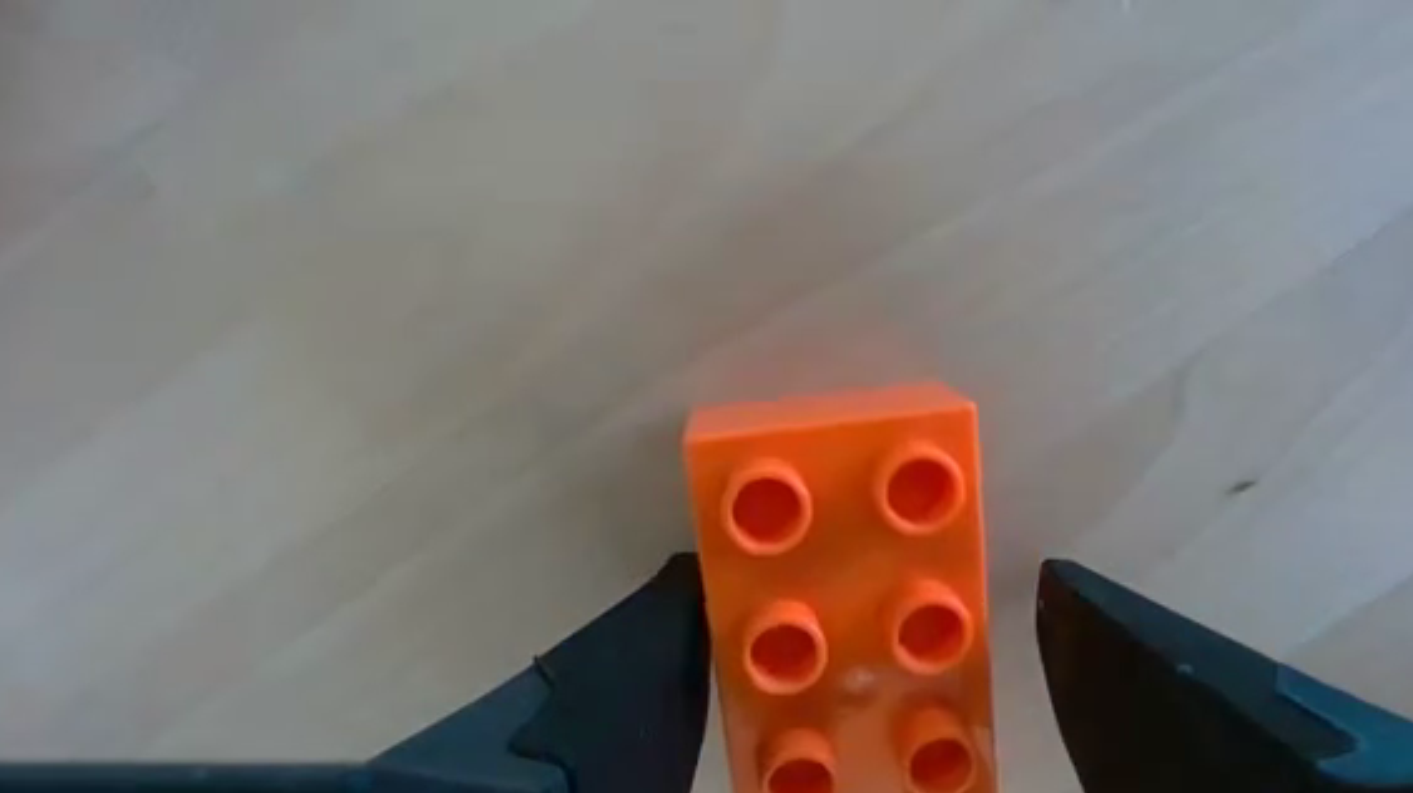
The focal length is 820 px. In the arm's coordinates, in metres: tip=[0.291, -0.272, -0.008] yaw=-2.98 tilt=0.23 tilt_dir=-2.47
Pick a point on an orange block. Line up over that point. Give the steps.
Orange block: at (837, 475)
Going straight down, the gripper lands at: (860, 603)
Error right in the image: about -0.008 m
Error up in the image: about 0.022 m
Image right, in the arm's axes = (cos(yaw), sin(yaw)) = (cos(-2.98), sin(-2.98)) = (-0.987, -0.161)
Image up, in the arm's axes = (-sin(yaw), cos(yaw)) = (0.161, -0.987)
Move = error right * image right + error up * image up = -0.008 * (-0.987, -0.161) + 0.022 * (0.161, -0.987) = (0.011, -0.020) m
Goal = tip + move = (0.291, -0.272) + (0.011, -0.020) = (0.302, -0.292) m
Length of the move = sqrt(0.011^2 + (-0.020)^2) = 0.023 m
Lined up before moving (within 0.02 m)? 0.023 >= 0.02, so no
